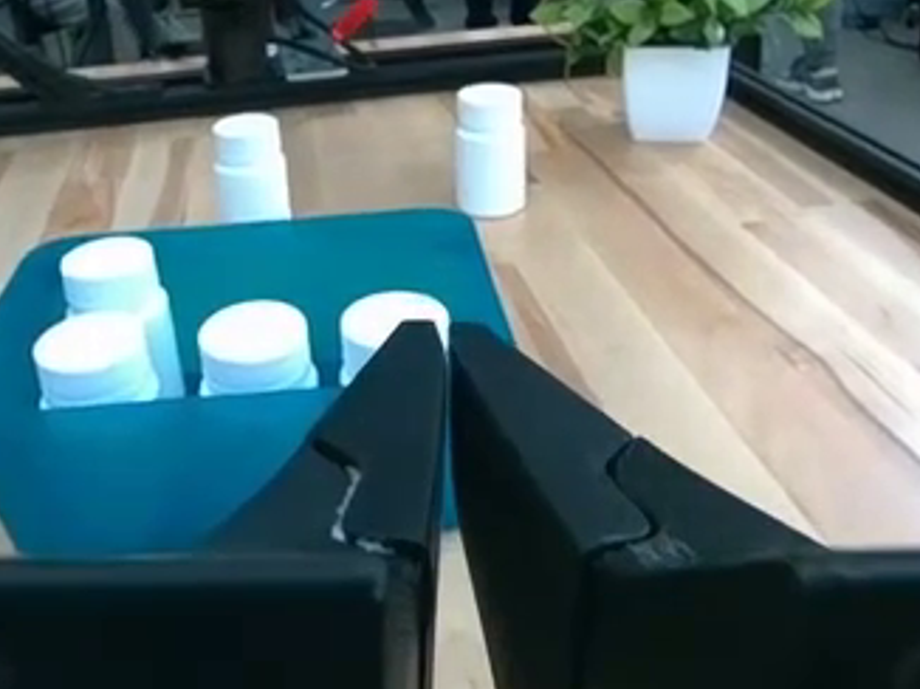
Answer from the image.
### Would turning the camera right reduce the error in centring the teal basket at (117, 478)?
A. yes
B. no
B. no

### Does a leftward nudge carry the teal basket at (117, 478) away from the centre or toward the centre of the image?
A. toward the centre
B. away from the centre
B. away from the centre

